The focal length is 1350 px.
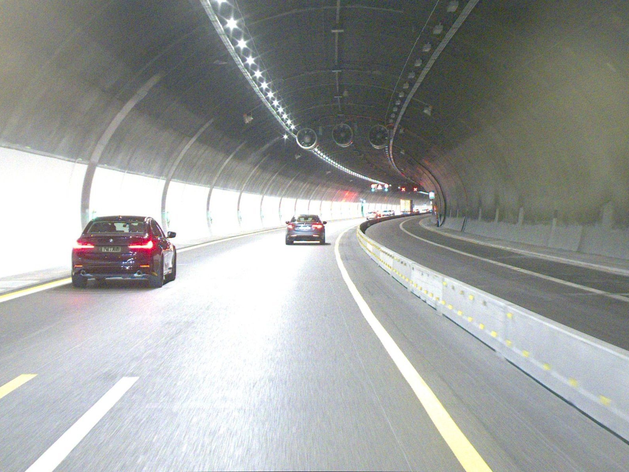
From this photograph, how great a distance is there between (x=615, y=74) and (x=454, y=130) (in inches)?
1706

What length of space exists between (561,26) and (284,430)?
94.2 ft

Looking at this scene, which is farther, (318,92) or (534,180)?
(318,92)

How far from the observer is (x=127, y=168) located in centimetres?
4818

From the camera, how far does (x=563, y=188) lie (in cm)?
5417

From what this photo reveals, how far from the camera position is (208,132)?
63.1 meters

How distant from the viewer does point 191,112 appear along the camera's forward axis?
53.7 meters

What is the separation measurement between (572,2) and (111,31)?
11379 mm

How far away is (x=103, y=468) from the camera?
8.06m

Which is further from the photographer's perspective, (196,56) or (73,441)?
(196,56)

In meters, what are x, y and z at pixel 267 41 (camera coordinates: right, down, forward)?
(-1.69, -6.92, 48.12)

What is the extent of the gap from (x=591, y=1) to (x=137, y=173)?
901 inches

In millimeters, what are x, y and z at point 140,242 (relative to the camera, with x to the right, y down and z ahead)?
(-3307, 131, 25613)

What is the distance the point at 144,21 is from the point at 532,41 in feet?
42.2

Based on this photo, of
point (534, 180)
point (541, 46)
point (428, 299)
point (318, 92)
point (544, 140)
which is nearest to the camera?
point (428, 299)

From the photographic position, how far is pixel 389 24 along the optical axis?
47774mm

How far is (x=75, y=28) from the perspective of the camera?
29104 mm

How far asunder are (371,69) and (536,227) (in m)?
10.8

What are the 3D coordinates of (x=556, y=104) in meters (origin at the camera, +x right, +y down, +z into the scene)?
(8.39, -4.54, 46.92)

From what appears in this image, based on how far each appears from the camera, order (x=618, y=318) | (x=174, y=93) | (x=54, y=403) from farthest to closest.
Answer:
(x=174, y=93) → (x=618, y=318) → (x=54, y=403)

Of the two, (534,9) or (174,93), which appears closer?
(534,9)

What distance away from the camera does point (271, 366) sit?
43.5 ft

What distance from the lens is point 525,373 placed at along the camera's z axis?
42.1ft
